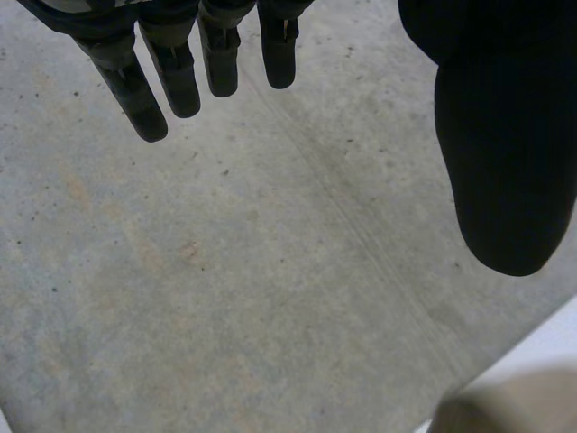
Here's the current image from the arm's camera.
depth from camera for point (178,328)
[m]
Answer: About 0.527 m.
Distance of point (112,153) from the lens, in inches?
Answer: About 22.6 in.
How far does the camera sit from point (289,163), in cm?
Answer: About 59.6 cm.
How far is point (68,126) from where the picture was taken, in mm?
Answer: About 578 mm.
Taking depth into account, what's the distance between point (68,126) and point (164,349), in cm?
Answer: About 39.3 cm.
